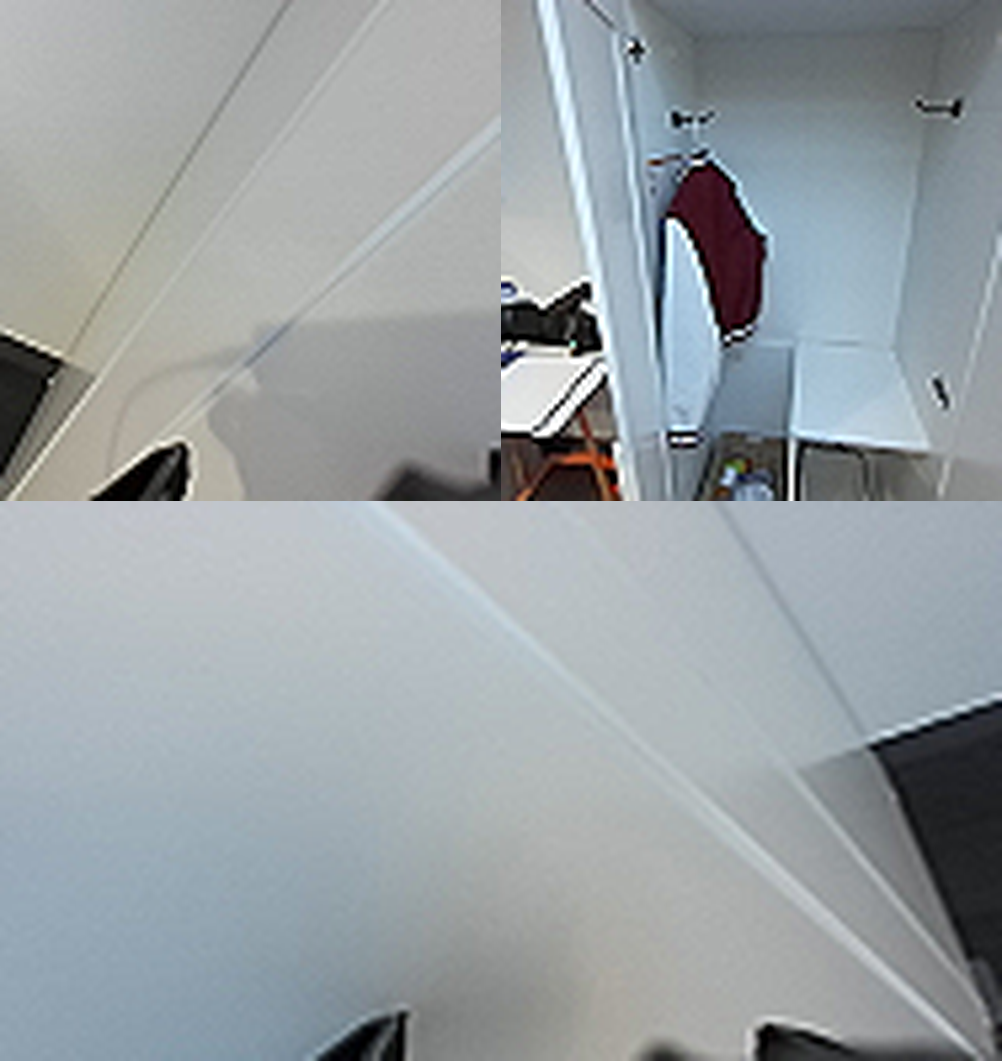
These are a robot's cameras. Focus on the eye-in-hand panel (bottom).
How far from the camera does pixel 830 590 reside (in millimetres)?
827

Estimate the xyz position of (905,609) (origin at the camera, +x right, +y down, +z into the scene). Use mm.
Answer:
(621, -263, 845)

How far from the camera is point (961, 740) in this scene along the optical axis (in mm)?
1070

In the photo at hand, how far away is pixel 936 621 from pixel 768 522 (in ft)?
1.16

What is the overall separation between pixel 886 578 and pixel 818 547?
0.13 meters

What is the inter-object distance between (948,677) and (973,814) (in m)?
0.27

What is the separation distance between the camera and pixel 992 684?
37.65 inches

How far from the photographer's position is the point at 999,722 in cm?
103.0

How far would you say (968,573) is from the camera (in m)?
0.79

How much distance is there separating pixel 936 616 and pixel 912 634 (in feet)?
0.13

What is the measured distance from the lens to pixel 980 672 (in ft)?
3.08

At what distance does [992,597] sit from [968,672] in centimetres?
16.1

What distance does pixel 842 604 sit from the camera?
843 mm

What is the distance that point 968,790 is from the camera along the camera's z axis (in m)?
1.04

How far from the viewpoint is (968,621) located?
2.815 feet

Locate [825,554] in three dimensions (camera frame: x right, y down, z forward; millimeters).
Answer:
(458, -322, 778)

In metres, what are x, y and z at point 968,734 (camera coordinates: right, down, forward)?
(0.900, -0.090, 1.060)
